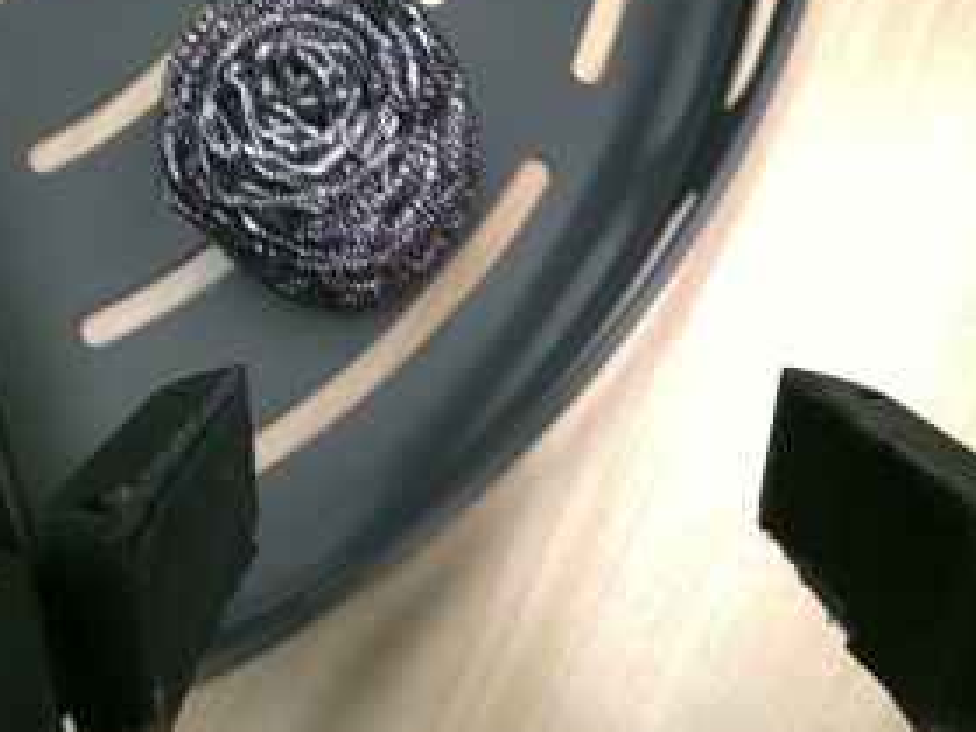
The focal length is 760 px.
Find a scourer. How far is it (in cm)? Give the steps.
Location: (320, 138)
Endpoints: (163, 121), (479, 158)
Span in pixels = √((479 − 163)² + (158 − 121)²) = 318 px
Actual span ≈ 5.7 cm
Depth = focal length × actual span ÷ span in pixels = 760 × 5.7 ÷ 318 = 13.6 cm
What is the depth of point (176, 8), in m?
0.17
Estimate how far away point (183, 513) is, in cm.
7.7
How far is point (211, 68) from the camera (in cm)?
13.0
